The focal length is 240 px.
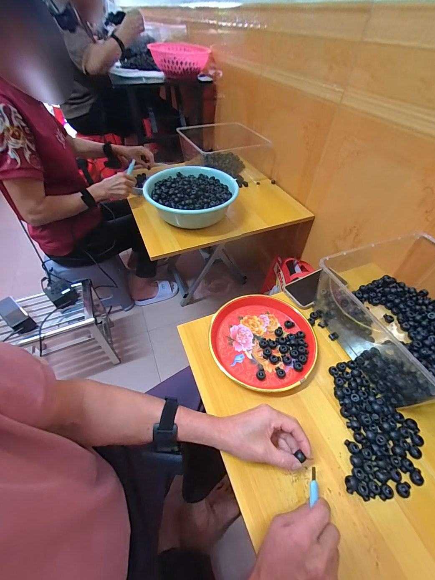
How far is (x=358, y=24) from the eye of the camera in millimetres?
481

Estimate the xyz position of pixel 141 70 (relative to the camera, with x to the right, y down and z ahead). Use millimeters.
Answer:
(-302, -868, 955)

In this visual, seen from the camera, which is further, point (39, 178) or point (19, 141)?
point (39, 178)

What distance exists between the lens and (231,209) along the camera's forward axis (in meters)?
0.847

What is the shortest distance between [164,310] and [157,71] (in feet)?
3.131

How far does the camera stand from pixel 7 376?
0.245 meters

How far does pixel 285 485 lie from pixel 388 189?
668 millimetres

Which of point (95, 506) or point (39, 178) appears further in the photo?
point (39, 178)

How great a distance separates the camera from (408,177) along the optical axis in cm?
53.4

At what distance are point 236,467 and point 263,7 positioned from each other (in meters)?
1.023

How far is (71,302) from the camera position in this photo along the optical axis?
76.5cm

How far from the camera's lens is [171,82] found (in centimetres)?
99.5

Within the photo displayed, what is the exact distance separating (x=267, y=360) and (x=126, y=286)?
2.759 ft

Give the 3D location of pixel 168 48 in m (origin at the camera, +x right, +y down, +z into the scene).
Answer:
(-0.168, -0.824, 0.822)

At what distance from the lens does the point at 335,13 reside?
1.573 feet

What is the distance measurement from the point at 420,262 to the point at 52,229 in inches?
38.81

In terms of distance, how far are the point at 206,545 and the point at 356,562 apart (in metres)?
0.471

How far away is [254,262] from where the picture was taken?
44.22 inches

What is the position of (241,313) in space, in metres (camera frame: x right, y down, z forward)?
(0.055, 0.055, 0.566)

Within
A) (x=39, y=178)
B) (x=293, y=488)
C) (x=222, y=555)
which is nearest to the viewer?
(x=293, y=488)

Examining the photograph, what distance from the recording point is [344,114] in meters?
0.602

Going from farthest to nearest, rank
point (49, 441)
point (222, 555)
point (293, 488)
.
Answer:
point (222, 555) → point (293, 488) → point (49, 441)

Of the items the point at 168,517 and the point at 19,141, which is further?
the point at 168,517
